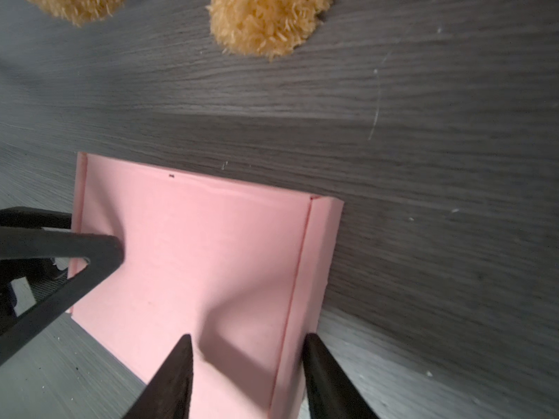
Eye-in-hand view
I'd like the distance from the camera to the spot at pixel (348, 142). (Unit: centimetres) roughly 11.4 centimetres
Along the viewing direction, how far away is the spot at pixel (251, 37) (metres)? roughly 0.102 metres
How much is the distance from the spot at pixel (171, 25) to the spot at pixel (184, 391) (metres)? roughly 0.202 metres
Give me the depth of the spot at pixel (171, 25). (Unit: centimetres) roughly 15.7 centimetres
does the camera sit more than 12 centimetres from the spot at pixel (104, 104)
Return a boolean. true
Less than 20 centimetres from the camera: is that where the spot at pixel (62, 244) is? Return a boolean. true
